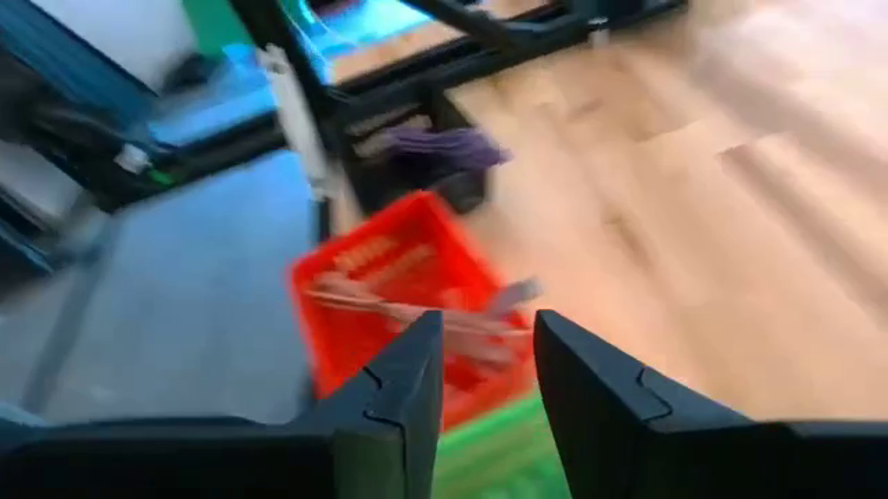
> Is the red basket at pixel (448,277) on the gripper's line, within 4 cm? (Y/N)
N
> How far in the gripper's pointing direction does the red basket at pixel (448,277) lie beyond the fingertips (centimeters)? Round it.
About 20 cm
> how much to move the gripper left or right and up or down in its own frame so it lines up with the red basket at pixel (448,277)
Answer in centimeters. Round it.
1 cm left, then 8 cm down
